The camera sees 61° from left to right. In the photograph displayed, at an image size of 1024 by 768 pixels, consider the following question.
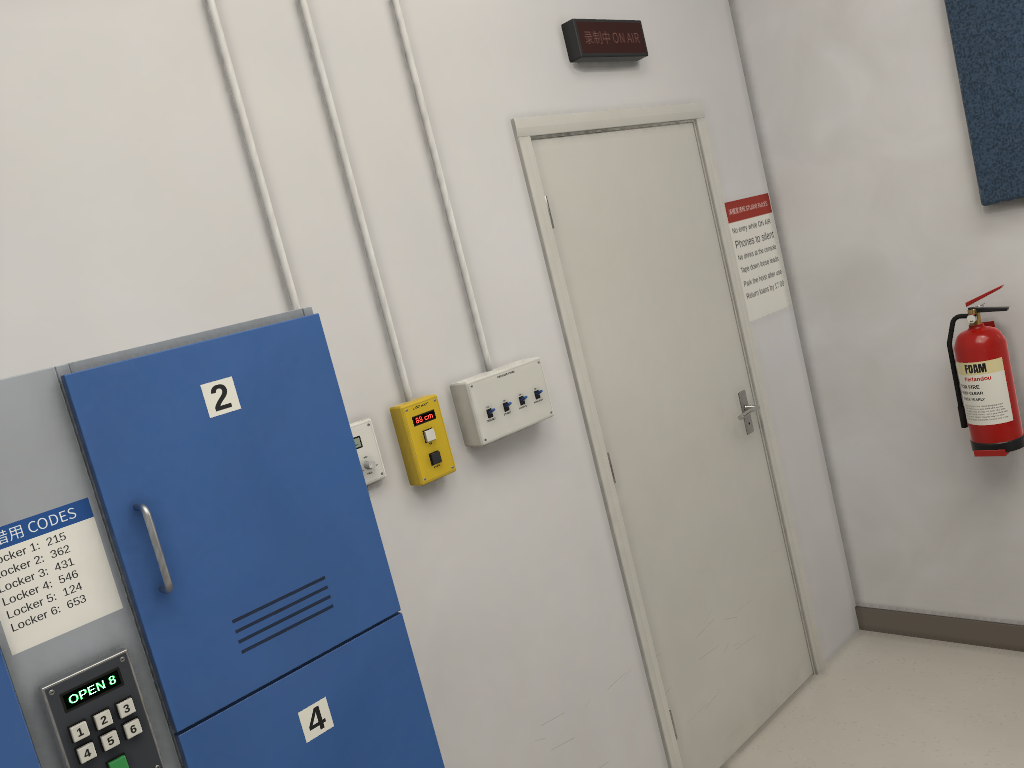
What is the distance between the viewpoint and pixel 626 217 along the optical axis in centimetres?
263.2

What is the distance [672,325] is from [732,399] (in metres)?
0.383

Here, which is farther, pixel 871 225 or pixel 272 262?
pixel 871 225

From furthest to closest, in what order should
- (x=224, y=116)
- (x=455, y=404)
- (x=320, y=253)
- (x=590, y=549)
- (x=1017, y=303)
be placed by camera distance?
1. (x=1017, y=303)
2. (x=590, y=549)
3. (x=455, y=404)
4. (x=320, y=253)
5. (x=224, y=116)

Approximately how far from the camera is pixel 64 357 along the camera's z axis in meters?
1.553

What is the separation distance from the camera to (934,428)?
9.776 feet

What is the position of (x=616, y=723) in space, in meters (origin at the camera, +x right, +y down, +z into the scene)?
(0.291, 0.945, 2.430)

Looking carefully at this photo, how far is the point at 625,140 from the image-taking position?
265.8cm

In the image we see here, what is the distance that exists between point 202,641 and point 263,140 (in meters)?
1.071

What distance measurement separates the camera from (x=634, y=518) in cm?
255.1

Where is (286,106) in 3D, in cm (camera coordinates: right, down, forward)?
(-48.8, -60.0, 188.9)

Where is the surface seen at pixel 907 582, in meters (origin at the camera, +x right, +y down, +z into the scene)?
(1.449, 0.727, 3.199)

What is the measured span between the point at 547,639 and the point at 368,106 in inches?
55.24

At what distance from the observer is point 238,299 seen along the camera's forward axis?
1781 millimetres

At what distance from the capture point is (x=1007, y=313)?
2723mm

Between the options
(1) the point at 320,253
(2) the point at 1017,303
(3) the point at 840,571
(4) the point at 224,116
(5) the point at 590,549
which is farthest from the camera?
(3) the point at 840,571

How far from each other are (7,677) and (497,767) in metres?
1.340

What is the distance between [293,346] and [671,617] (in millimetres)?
1683

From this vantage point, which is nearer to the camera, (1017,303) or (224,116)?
(224,116)

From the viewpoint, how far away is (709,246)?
9.549 ft

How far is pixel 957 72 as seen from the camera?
2610 mm

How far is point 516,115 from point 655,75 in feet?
2.197

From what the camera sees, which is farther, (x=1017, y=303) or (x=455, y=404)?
(x=1017, y=303)
